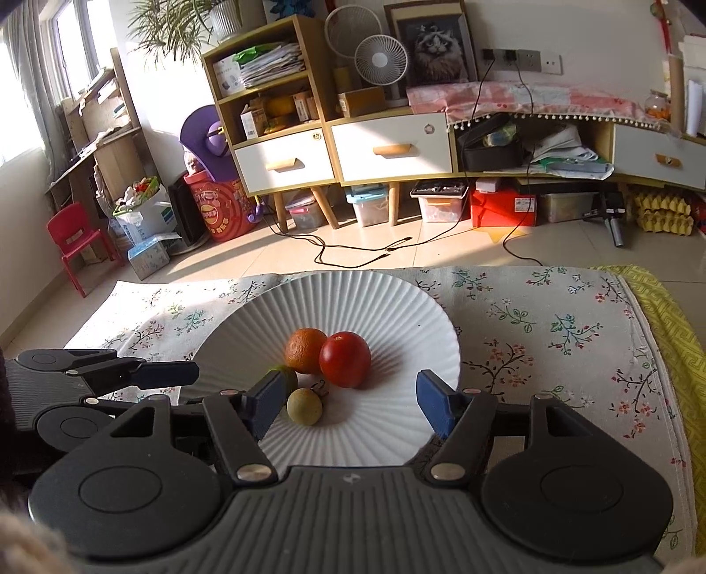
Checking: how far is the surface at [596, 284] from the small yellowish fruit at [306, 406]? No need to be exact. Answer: About 285 mm
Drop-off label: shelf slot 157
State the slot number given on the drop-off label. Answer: Slot 157
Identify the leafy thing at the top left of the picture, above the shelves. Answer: It is a potted plant with long, narrow green leaves.
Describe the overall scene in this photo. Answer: A black gripper is held over a table in a sunlit living room, with several round fruits or vegetables in a dish in front of it. Behind the table, a long low piece of furniture with drawers and shelves stands along the wall, with storage bins and boxes underneath. A window with a curtain lets in light on the left.
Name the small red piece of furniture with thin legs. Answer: It is a small red chair.
